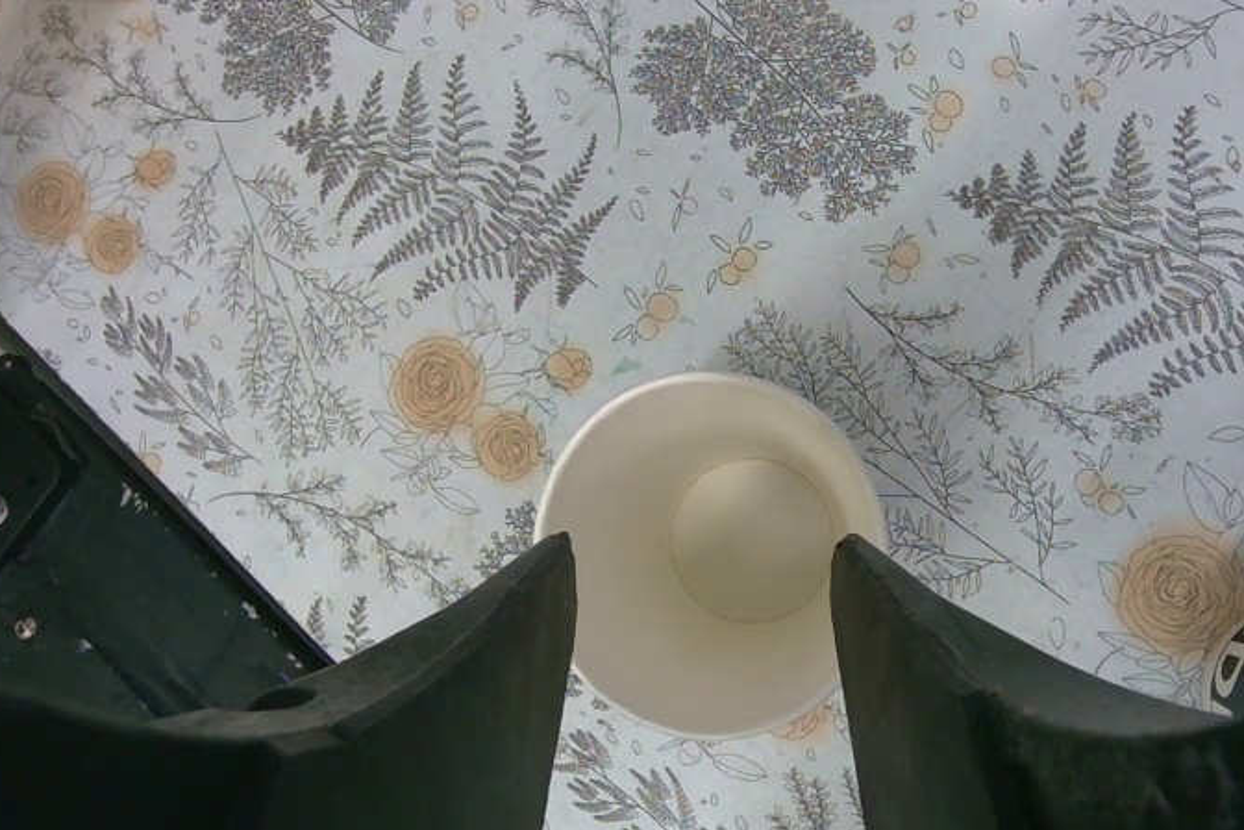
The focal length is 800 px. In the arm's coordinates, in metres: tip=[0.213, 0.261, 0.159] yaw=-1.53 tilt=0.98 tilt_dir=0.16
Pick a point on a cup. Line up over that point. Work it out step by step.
Cup: pixel (706, 499)
Where the gripper would land: (779, 541)
Error right in the image ≈ -0.027 m
Error up in the image ≈ 0.017 m
Image right, in the arm's axes = (cos(yaw), sin(yaw)) = (cos(-1.53), sin(-1.53)) = (0.041, -0.999)
Image up, in the arm's axes = (-sin(yaw), cos(yaw)) = (0.999, 0.041)
Move = error right × image right + error up × image up = -0.027 × (0.041, -0.999) + 0.017 × (0.999, 0.041) = (0.016, 0.028) m
Goal = tip + move = (0.213, 0.261) + (0.016, 0.028) = (0.229, 0.289) m
Distance to move = √(0.016² + 0.028²) = 0.032 m
Lined up to begin with (within 0.02 m)? 0.032 ≥ 0.02, so no
